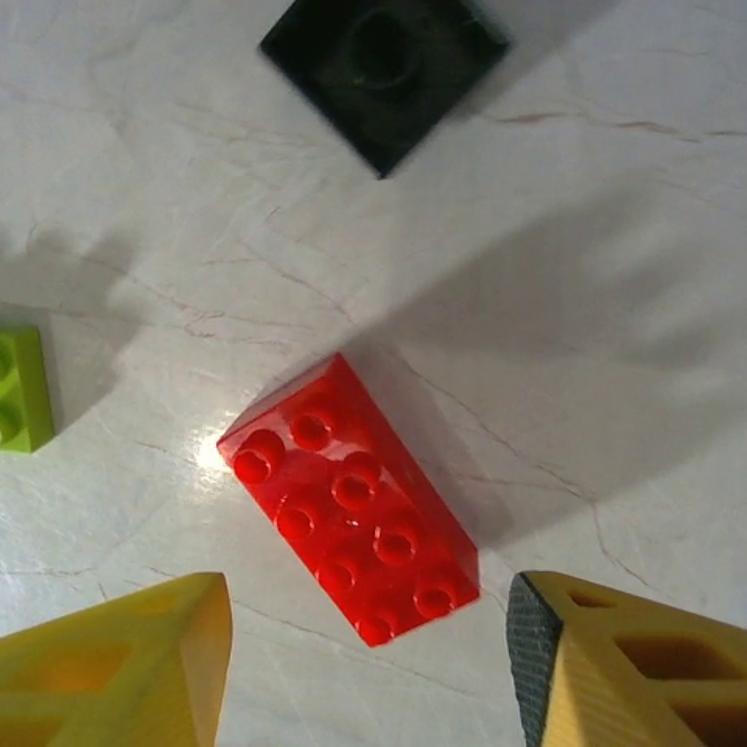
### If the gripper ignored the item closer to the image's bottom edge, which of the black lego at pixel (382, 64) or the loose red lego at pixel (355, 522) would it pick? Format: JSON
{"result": "the black lego"}

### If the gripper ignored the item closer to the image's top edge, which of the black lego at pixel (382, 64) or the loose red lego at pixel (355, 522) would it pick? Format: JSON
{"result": "the loose red lego"}

